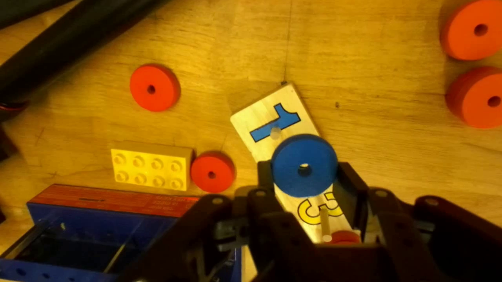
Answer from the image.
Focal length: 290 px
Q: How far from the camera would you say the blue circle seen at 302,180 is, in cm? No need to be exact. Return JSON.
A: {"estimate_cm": 16}
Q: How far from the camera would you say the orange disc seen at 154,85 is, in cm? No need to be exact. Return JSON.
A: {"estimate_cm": 22}
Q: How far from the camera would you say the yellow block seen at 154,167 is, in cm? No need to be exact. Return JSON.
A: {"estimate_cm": 23}
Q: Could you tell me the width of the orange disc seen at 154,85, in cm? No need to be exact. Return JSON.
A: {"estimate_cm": 4}
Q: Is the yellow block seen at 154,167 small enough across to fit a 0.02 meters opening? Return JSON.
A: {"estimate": false}
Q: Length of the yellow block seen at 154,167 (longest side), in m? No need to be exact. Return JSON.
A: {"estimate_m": 0.06}
